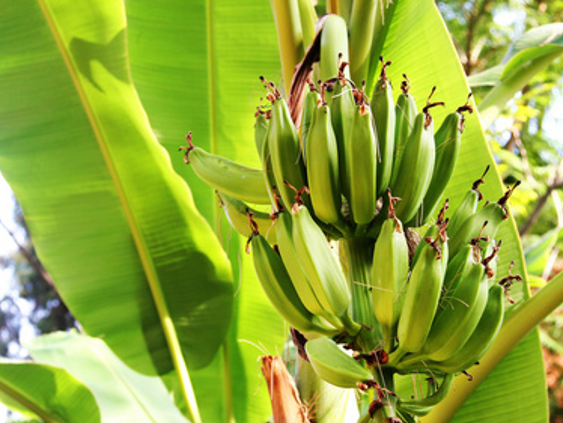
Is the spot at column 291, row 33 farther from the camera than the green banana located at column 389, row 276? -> Yes
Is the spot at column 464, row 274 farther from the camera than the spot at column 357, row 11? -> No
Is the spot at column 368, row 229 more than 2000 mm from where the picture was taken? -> No
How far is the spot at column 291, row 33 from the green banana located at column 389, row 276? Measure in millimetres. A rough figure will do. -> 360
